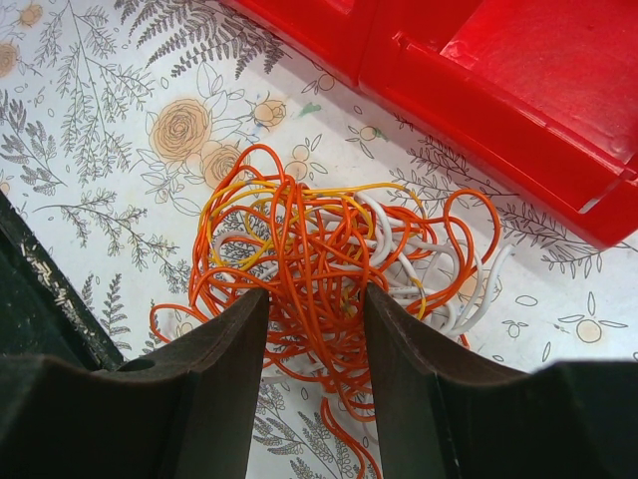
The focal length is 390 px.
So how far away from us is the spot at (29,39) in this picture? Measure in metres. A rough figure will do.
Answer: About 0.28 m.
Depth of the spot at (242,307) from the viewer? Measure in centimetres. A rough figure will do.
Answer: About 12 cm.
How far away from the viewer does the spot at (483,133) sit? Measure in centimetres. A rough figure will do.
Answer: About 15 cm.
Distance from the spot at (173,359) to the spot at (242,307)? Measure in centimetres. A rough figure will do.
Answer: About 4 cm.
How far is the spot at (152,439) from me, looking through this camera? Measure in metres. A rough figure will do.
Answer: About 0.05 m.
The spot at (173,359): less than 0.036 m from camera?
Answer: No.
